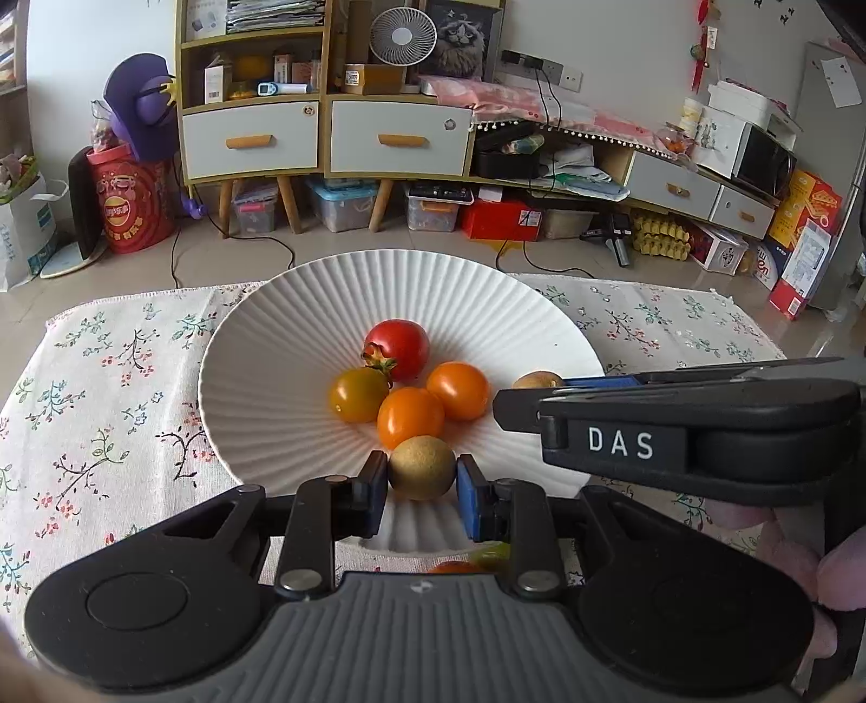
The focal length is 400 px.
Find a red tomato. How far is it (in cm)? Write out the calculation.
Location: (395, 345)
Opposite edges: (370, 331), (425, 364)
Size in the image = √((425 − 370)² + (364 − 331)²) = 64 px
Actual size ≈ 3.5 cm
Depth = focal length × actual size ÷ size in the image = 400 × 3.5 ÷ 64 = 21.9 cm
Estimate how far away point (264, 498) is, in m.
0.095
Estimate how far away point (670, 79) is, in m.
1.000
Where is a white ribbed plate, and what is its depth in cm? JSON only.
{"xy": [271, 362], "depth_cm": 20.5}
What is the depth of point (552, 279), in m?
0.344
